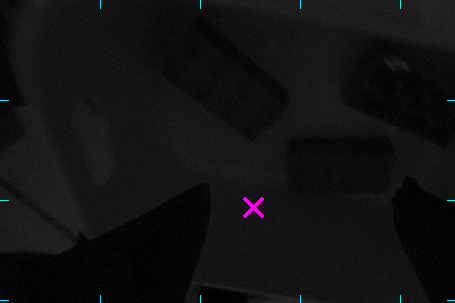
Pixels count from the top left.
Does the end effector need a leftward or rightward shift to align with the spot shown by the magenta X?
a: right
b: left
b: left
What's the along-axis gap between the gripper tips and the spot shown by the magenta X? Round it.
3 inches
